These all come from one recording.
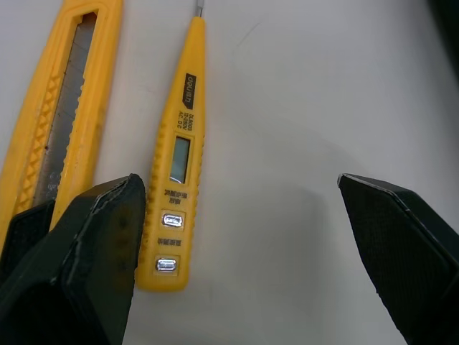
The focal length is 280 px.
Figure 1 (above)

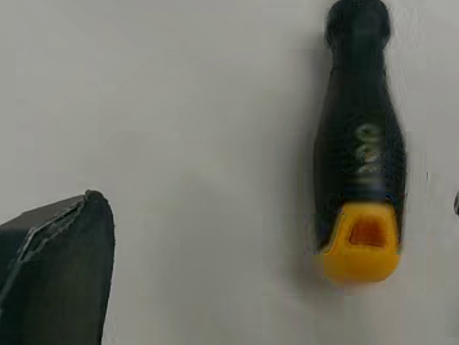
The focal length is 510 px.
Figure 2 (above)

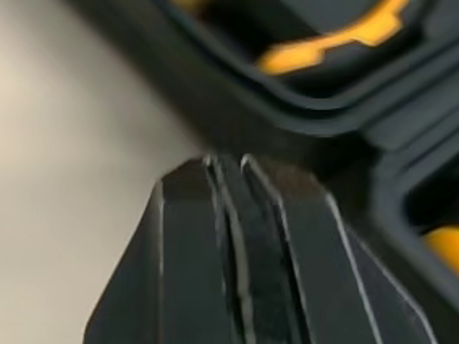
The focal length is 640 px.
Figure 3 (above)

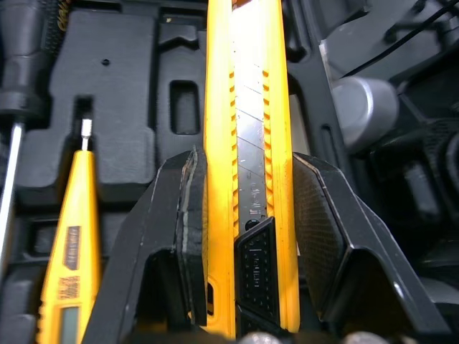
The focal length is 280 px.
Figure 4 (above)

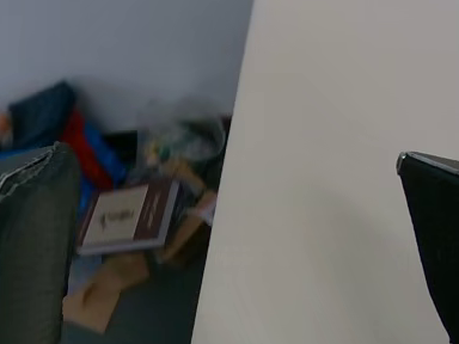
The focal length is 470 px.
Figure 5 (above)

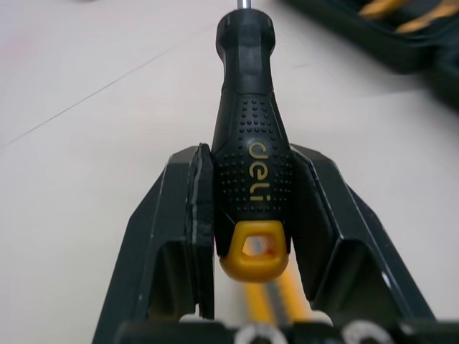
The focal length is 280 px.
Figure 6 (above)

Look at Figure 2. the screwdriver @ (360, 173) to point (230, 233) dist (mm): 39
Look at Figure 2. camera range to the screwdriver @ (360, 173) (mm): 127
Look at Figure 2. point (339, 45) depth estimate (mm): 152
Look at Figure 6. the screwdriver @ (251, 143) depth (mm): 78
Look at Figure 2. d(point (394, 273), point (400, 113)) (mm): 48
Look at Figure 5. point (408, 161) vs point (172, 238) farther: point (172, 238)
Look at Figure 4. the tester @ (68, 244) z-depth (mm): 100
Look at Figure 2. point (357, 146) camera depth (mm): 130
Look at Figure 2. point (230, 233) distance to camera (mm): 140
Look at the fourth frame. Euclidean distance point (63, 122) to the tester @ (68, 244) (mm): 50
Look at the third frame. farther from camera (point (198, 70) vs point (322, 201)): point (198, 70)
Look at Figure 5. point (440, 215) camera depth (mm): 85
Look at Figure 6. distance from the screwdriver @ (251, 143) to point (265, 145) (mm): 4
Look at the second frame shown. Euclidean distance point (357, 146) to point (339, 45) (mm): 38
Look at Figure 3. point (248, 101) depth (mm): 130
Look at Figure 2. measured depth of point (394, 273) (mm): 132
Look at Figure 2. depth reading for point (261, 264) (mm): 137
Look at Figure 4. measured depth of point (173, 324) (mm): 63
